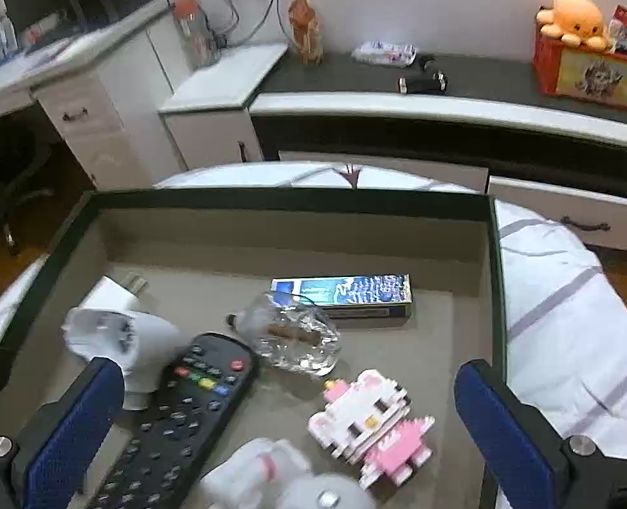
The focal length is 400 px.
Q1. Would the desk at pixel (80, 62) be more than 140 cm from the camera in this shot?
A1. nope

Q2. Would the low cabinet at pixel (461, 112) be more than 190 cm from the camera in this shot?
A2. nope

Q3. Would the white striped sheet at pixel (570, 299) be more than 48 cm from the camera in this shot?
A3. nope

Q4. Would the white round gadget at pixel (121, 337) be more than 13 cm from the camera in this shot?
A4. yep

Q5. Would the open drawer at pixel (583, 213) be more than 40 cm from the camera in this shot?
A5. yep

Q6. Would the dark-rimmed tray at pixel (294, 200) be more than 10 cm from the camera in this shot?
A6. yep

